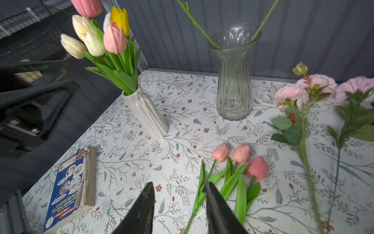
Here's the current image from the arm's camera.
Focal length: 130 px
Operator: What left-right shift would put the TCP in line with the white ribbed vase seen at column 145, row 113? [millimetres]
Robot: left by 97
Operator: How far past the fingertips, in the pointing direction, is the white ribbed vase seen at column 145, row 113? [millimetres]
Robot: 250
